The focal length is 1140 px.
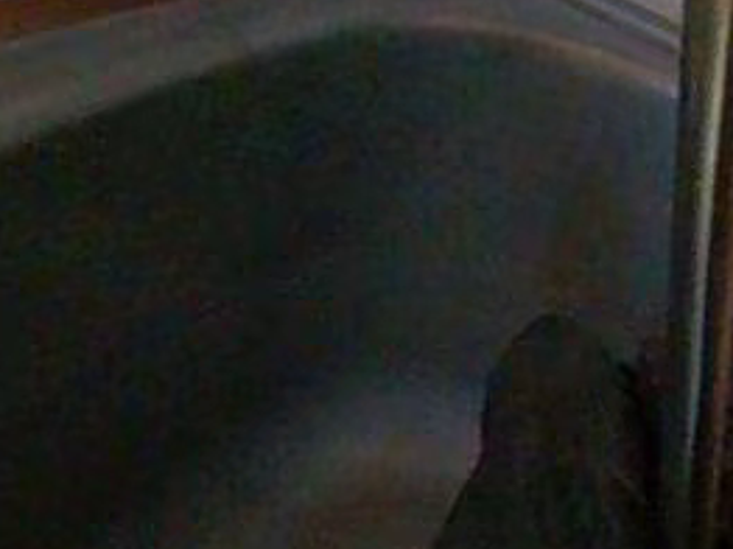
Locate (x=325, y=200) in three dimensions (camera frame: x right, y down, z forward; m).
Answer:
(-0.010, -0.020, 0.311)

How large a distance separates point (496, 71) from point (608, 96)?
40 millimetres

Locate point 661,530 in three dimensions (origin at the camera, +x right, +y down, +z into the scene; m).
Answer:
(0.018, 0.016, 0.068)

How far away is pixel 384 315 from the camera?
13.60 inches

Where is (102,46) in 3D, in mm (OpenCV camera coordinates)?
(-55, -49, 251)

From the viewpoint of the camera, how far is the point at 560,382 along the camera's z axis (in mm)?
76

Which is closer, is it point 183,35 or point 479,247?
point 183,35

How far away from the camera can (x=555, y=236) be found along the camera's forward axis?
1.190 feet

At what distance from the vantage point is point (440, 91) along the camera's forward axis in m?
0.33

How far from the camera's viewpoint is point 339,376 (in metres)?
0.35

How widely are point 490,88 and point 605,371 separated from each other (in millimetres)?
275

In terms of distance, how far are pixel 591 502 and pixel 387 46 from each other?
0.872 feet

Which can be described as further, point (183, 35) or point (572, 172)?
point (572, 172)

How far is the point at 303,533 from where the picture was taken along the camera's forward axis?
345 mm

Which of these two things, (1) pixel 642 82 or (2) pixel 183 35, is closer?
(2) pixel 183 35

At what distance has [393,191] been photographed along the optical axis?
1.079 feet

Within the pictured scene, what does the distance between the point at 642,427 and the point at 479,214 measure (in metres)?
0.28

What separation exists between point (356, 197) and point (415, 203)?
0.077 ft

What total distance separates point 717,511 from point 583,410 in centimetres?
1.1

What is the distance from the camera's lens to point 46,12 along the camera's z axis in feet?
0.84

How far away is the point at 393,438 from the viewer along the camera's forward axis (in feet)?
1.21
